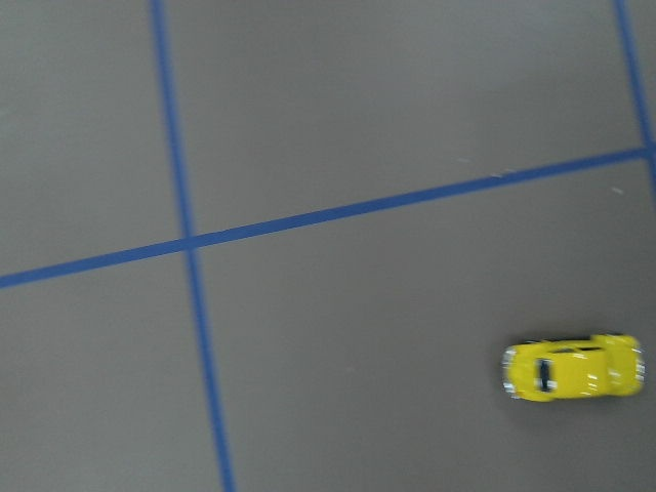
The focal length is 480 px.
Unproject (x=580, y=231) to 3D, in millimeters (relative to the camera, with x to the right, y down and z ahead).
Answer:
(215, -14, 404)

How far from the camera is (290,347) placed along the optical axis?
1.287ft

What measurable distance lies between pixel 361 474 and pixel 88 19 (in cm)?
44.2

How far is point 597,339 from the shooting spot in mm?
385

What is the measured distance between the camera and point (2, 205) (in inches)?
15.40

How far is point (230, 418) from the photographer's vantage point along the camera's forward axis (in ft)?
1.275

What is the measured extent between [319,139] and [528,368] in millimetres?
251

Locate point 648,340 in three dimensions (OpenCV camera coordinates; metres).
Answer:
(0.271, 0.079, 0.402)

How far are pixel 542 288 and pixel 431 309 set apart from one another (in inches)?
3.80

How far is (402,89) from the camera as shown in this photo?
0.404 meters

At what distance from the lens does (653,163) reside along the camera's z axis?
1.336 ft

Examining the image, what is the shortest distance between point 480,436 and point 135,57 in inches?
16.82

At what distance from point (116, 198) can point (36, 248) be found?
0.252 feet

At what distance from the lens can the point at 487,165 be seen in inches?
15.88

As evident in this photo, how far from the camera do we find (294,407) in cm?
39.0

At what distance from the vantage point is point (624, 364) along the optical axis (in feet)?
1.221

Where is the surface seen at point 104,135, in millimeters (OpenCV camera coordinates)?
(-187, -94, 396)

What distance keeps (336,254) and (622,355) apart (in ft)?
0.785
